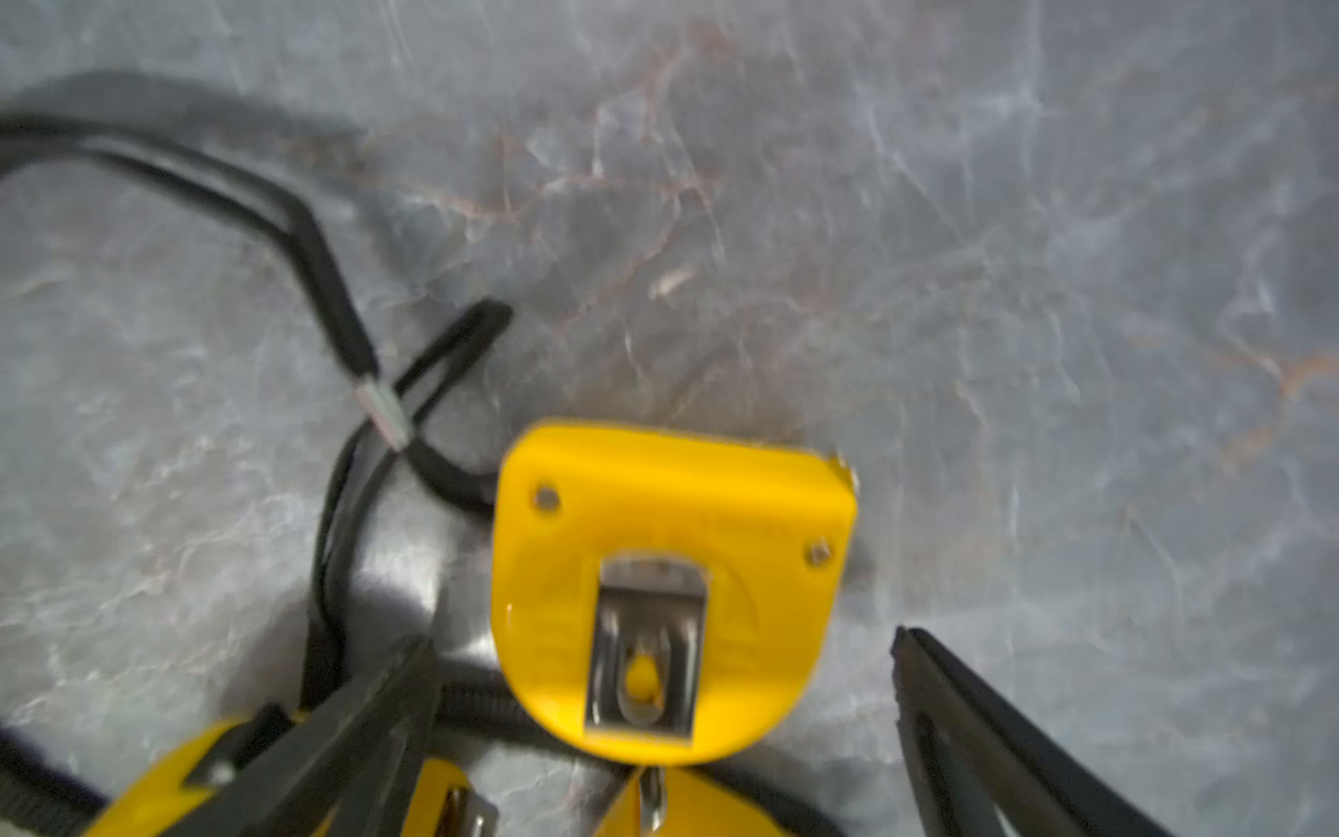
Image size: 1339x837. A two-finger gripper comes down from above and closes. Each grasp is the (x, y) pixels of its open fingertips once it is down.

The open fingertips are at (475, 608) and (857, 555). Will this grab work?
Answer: Yes

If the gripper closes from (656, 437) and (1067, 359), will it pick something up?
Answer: No

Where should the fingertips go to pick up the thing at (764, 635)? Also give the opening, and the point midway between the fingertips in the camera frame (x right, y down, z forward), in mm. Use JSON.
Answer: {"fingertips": [[453, 548], [849, 587]], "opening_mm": 80, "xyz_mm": [-1, 30, 93]}

